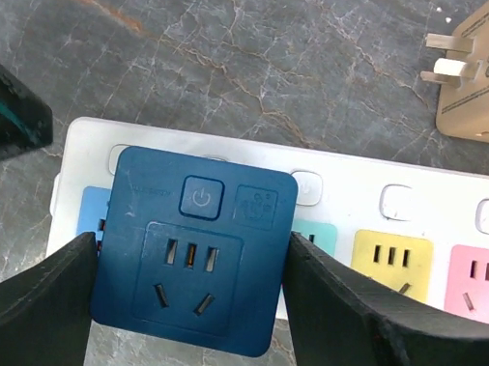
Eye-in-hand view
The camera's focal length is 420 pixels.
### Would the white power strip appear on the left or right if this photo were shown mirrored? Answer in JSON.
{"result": "left"}

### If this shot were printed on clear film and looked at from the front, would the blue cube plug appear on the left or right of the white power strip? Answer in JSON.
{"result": "left"}

